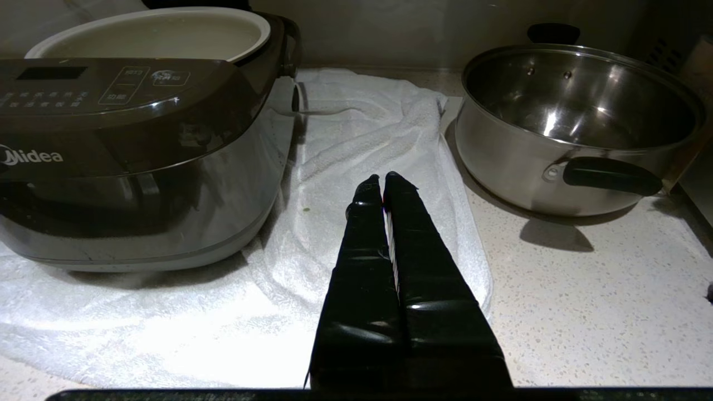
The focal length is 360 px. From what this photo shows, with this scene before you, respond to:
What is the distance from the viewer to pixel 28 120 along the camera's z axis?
213 mm

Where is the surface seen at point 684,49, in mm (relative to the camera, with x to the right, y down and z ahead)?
(382, -182, 418)

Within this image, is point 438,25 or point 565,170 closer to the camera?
point 565,170

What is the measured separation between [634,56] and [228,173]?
0.577 metres

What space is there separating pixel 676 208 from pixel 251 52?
1.640 feet

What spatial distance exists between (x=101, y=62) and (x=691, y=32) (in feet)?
1.950

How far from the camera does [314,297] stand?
337 mm

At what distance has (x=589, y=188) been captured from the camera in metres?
0.353

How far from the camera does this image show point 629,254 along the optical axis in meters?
0.376

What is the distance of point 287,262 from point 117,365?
16.3 cm

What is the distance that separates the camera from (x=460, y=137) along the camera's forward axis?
0.429 metres

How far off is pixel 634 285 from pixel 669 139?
0.161 m

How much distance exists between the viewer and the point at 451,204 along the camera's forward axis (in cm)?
41.6

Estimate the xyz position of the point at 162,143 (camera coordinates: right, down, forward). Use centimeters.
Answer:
(-12.8, -4.0, 23.4)

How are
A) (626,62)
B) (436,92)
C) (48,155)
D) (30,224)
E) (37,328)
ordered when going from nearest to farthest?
(48,155) < (30,224) < (37,328) < (626,62) < (436,92)

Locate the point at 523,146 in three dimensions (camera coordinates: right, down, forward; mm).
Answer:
(162, -57, 352)

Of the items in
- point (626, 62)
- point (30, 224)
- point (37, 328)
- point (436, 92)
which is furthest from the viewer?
point (436, 92)

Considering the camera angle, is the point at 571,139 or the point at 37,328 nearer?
the point at 37,328

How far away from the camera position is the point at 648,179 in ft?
0.939

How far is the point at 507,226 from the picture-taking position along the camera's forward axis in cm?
40.1

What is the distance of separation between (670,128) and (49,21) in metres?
0.988

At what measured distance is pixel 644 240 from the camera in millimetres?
388

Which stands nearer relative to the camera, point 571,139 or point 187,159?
point 187,159
